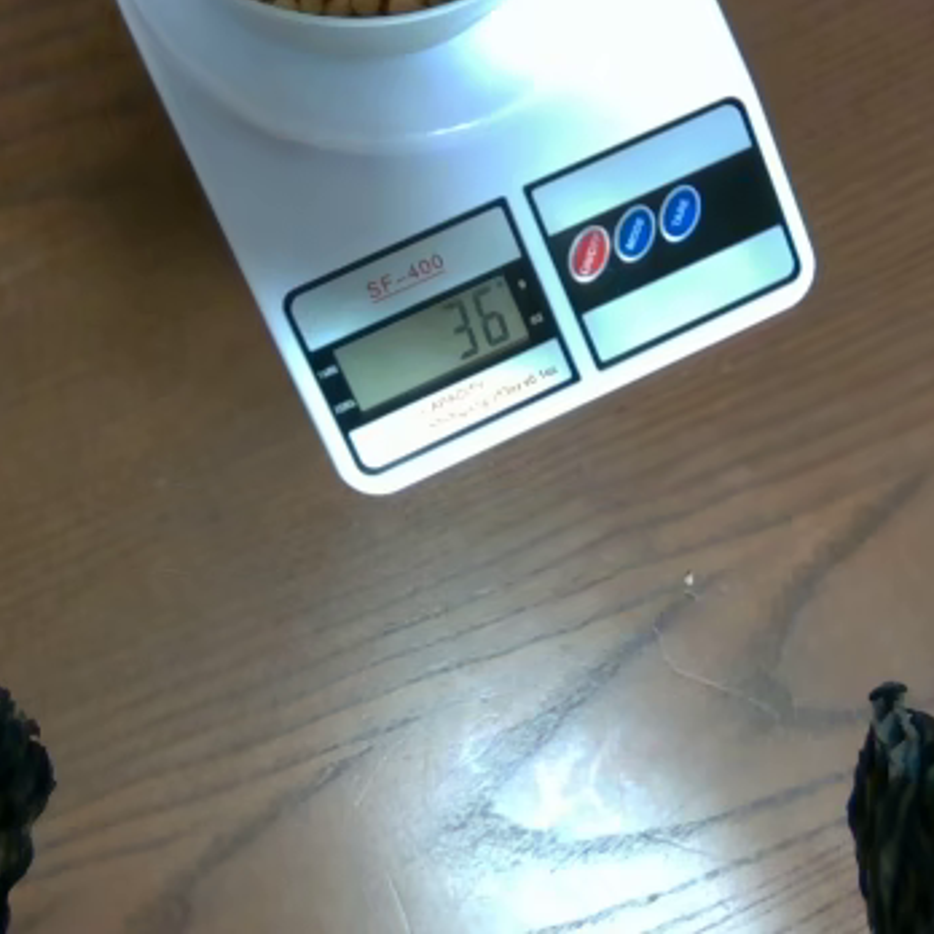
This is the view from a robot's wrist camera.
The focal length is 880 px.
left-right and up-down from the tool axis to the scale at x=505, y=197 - Right: 0.014 m, then up: 0.030 m.
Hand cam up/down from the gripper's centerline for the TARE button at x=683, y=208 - Up.
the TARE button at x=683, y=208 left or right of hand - Right.
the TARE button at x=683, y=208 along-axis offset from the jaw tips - 0.181 m.
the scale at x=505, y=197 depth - 0.239 m.
